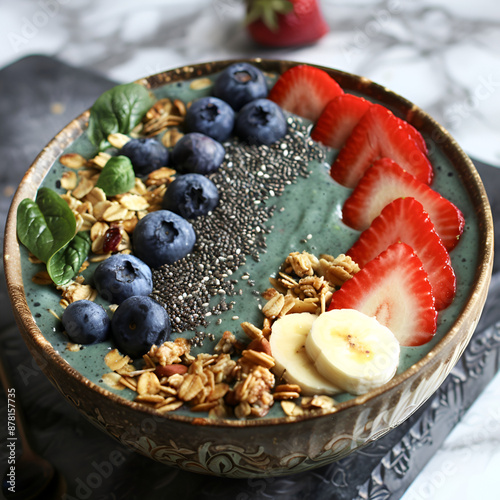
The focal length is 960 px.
camera to the banana slice @ x=353, y=350 longer than camera to the chia seed?
no

What's the camera depth reading for the fanned strawberry slices @ x=383, y=205?
287 millimetres

From the camera, how far is the pile of blueberries?
291 millimetres

Please tell me the depth of the crumbled granola pieces @ x=306, y=283 as seen from the camera.
268 millimetres

Depth of the strawberry slice @ x=400, y=187 from the viewer?
284 millimetres

I want to know how far the spot at x=42, y=234 is from the camera.
280 millimetres

Find the depth of the spot at x=420, y=311.
256 millimetres

